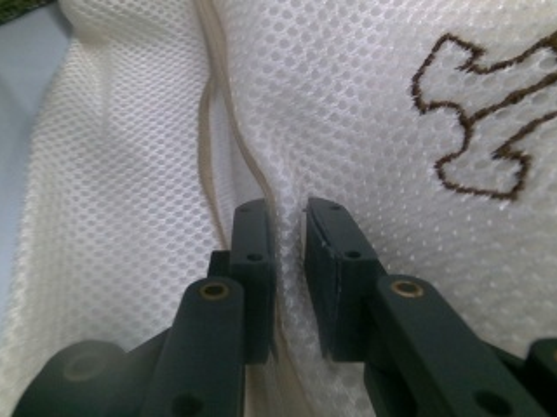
The point at (x=268, y=21) has a depth from the camera of 102 millimetres.
Seen from the camera, the point at (x=147, y=287) lies at a depth of 105 millimetres.
In the depth comparison of the point at (x=51, y=205) and the point at (x=556, y=296), the closer one is the point at (x=556, y=296).
The depth of the point at (x=40, y=115) is 153 millimetres.
